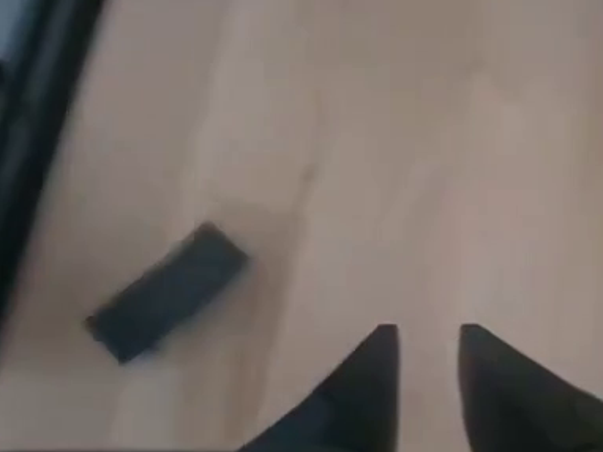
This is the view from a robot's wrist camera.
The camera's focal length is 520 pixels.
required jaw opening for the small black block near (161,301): 2cm
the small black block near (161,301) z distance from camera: 17cm
